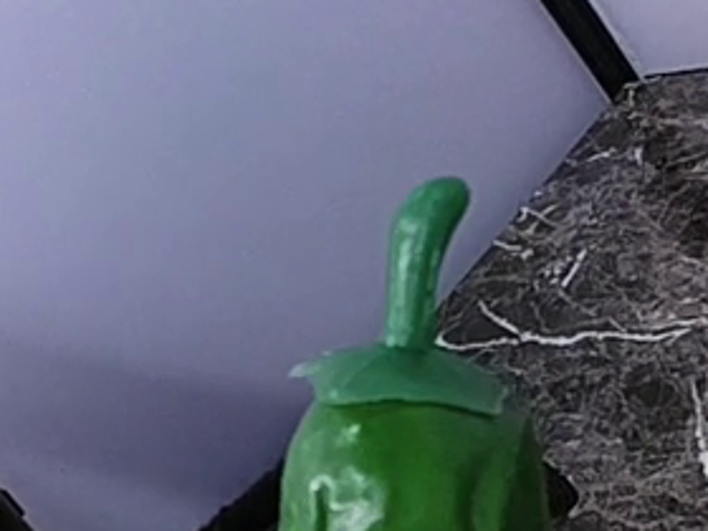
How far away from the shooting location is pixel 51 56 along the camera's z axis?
0.65 m

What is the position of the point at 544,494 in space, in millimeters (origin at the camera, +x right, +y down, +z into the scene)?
(18, 21, 77)

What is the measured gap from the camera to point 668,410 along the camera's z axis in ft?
1.53

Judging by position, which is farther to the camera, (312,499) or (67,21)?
(67,21)

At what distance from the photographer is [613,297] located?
1.924 ft

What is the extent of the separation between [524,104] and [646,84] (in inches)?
4.86

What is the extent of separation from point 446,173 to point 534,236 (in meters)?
0.12

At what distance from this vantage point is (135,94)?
68.0 centimetres

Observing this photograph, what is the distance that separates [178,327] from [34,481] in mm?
177

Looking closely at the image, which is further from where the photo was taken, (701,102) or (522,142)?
(522,142)

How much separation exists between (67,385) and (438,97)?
1.387 ft

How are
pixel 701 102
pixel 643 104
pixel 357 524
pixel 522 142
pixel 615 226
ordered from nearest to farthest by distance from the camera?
pixel 357 524
pixel 615 226
pixel 701 102
pixel 643 104
pixel 522 142

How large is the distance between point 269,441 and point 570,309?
0.29 m

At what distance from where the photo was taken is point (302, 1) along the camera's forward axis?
73.6 cm

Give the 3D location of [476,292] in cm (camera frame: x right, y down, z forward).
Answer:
(10.3, 2.2, 72.5)

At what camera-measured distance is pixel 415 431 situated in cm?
7.3

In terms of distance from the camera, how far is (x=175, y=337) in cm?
70.8

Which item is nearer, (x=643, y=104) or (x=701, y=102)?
(x=701, y=102)

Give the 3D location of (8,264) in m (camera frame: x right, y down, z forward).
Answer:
(-0.271, -0.001, 0.645)

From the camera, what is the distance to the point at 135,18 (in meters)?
0.68

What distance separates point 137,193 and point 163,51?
0.388 ft

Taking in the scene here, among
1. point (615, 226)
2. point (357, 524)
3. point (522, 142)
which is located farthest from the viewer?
point (522, 142)

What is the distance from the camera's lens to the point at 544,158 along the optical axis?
861mm
